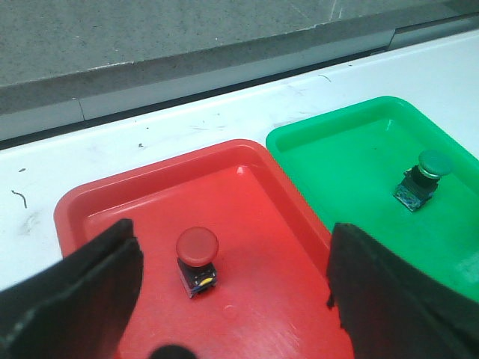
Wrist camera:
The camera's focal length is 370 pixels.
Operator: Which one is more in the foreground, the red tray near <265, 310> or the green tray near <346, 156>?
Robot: the red tray
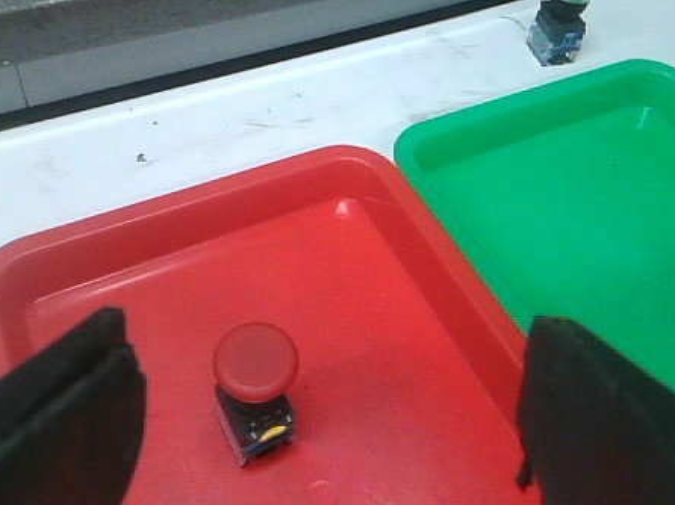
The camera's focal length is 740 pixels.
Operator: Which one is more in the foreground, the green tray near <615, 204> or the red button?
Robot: the red button
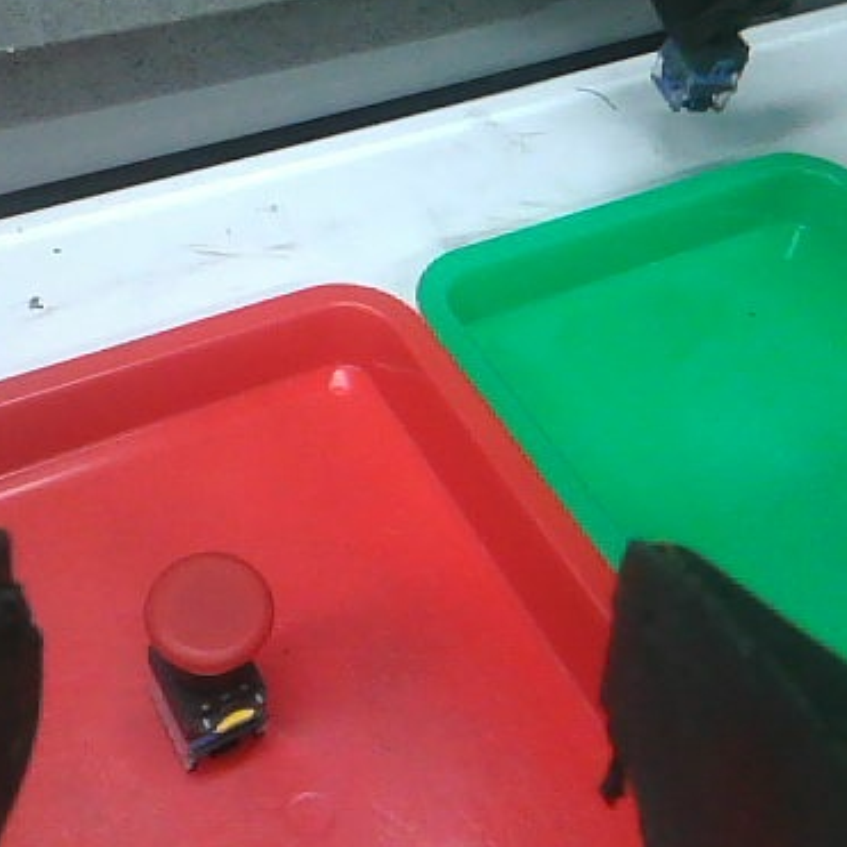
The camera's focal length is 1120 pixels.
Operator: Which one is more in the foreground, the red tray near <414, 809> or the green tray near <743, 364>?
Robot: the red tray
